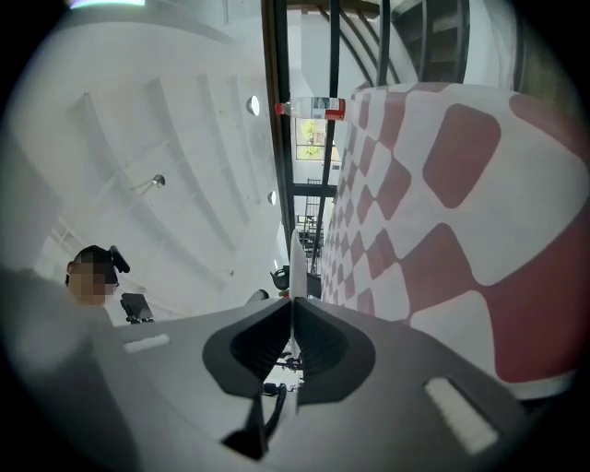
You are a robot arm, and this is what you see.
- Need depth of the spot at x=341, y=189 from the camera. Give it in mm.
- 520 mm.
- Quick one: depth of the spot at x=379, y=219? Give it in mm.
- 228 mm.
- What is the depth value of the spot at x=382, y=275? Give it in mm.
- 205 mm.
